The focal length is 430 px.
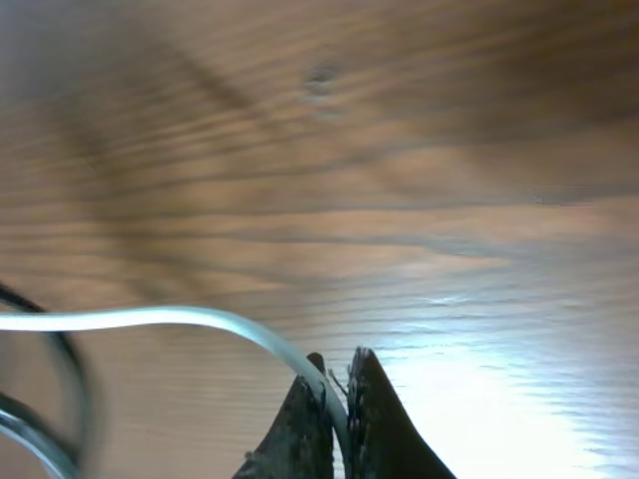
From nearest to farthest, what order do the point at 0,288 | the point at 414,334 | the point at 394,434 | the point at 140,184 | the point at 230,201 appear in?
1. the point at 394,434
2. the point at 414,334
3. the point at 230,201
4. the point at 140,184
5. the point at 0,288

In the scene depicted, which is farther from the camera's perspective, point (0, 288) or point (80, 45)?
point (0, 288)

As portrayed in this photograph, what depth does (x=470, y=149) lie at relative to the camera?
0.17 meters

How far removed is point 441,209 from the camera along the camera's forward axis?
0.577ft

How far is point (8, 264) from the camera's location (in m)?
0.31

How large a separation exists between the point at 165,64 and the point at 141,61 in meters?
0.02

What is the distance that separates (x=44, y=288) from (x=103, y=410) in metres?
0.09

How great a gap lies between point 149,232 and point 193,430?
0.383 ft

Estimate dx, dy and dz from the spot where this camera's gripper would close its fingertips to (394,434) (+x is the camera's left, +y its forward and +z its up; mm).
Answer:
(-8, -32, 6)

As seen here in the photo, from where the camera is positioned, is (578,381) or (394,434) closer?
(394,434)

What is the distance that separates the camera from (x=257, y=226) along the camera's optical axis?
216mm

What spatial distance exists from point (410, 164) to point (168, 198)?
0.14m

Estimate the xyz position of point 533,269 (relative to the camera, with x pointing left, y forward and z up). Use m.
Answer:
(-0.082, 0.163, -0.012)

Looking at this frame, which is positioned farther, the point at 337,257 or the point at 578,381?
the point at 337,257

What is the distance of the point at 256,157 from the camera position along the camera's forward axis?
8.34 inches

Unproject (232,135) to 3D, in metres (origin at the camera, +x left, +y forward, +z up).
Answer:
(0.043, 0.216, 0.052)

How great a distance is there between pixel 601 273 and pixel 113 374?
27.2cm

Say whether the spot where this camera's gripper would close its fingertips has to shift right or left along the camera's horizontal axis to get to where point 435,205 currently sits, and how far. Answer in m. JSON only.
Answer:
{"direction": "right", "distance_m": 0.045}

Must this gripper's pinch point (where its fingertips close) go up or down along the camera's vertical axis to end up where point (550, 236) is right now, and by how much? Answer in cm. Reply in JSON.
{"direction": "up", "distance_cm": 3.6}

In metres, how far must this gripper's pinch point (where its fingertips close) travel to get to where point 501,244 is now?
0.10

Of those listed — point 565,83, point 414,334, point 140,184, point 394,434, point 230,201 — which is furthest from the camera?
point 140,184

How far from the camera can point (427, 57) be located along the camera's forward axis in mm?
172

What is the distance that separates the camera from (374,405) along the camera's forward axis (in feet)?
0.23

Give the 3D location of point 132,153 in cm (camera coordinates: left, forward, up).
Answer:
(10.6, 24.7, 4.9)

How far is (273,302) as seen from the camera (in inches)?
8.54

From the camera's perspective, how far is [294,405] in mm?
74

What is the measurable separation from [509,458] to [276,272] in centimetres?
13.0
